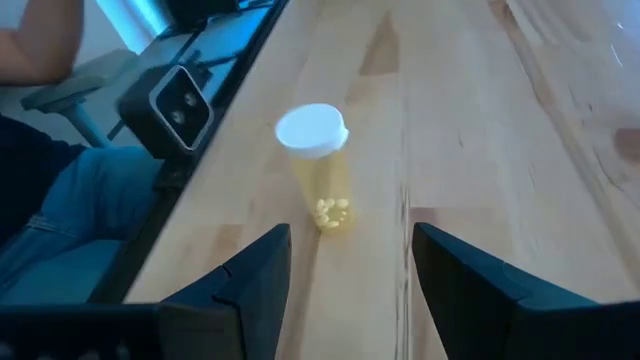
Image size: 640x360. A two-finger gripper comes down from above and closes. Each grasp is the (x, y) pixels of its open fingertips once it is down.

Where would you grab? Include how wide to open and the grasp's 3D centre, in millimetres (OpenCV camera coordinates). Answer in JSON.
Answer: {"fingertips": [[272, 192], [377, 161]], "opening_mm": 49, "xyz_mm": [-1, -1, 144]}

